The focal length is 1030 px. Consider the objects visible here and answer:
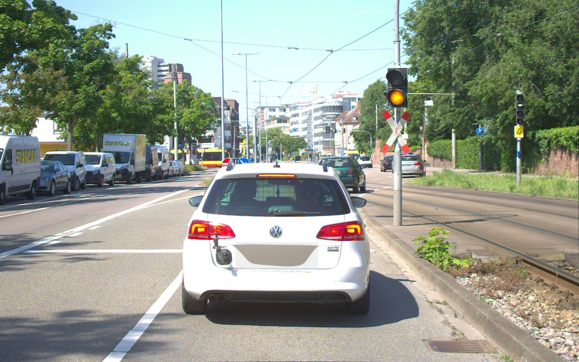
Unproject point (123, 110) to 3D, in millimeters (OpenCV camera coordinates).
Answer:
(-11356, -4560, 71446)

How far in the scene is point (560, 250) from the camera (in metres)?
14.7

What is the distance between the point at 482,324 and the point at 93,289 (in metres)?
4.67

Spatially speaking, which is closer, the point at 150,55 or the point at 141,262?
the point at 141,262

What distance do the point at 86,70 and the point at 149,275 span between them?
50029 mm

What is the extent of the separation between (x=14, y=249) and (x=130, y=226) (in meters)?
5.66

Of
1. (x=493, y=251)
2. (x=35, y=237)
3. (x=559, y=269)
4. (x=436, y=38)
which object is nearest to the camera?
(x=559, y=269)

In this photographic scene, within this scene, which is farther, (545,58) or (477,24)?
(477,24)

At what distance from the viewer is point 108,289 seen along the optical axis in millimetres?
11865

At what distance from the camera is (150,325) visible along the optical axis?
9342 millimetres

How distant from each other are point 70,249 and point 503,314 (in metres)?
8.91

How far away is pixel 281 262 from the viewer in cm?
901

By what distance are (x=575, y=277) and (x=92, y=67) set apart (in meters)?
52.4

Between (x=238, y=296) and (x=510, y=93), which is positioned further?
(x=510, y=93)

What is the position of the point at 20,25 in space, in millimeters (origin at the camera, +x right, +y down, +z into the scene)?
(-9831, -5540, 38041)

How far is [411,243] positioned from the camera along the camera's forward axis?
16199 millimetres

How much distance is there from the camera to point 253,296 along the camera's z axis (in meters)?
8.79

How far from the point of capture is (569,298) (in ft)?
36.6

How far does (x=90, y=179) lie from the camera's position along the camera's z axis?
5015 centimetres

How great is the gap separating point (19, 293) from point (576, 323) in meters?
5.90

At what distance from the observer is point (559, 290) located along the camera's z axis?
39.0 feet

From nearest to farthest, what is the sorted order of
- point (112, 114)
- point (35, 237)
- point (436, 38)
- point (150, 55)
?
point (35, 237), point (436, 38), point (112, 114), point (150, 55)

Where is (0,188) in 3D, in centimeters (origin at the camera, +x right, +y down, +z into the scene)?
(-1005, 39, 3620)
